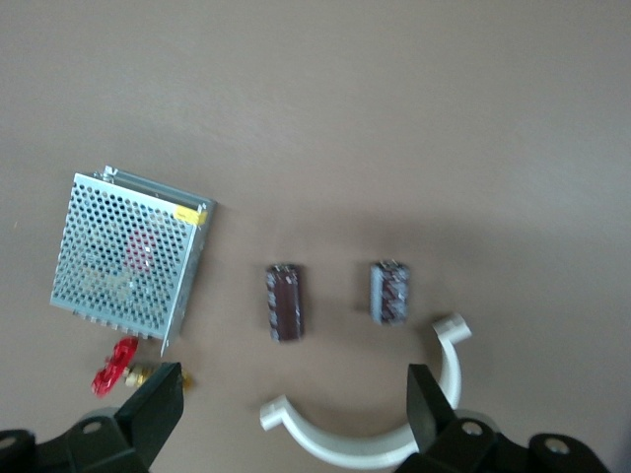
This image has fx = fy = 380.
Question: Tell me if the capacitors located at column 286, row 301 is nearer to the camera than 7.2 inches.
Answer: no

Question: depth from camera for point column 341, row 148
Measure in inches.
Answer: about 12.4 inches

Question: Judge whether point column 171, row 157 lies more than 20 inches away from the camera.
Answer: no

